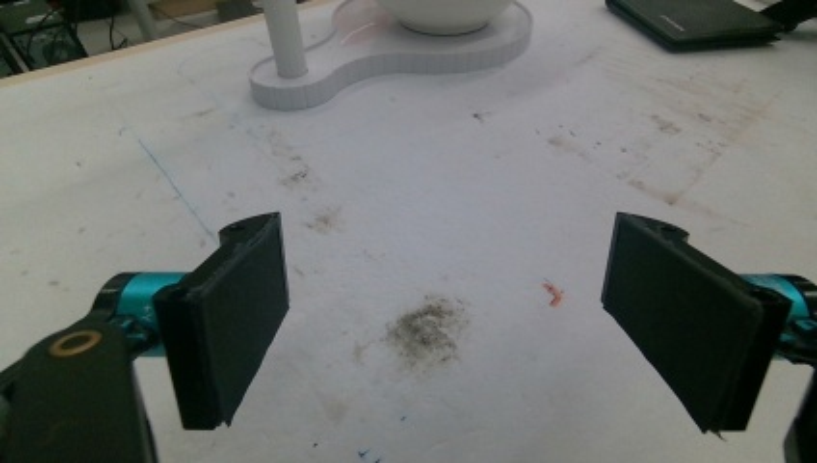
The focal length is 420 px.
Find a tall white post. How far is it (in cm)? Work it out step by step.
Pixel: (284, 24)
Edges: (271, 40), (301, 35)
Size in the image = √((301 - 271)² + (40 - 35)²) = 30 px
True size ≈ 1.9 cm
Depth = focal length · true size / size in the image = 420 · 1.9 / 30 = 26.6 cm
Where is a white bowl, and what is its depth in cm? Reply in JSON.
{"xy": [434, 22], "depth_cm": 30.3}
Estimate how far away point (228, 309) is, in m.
0.075
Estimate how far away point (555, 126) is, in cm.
25.8
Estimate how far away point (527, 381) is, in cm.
14.4
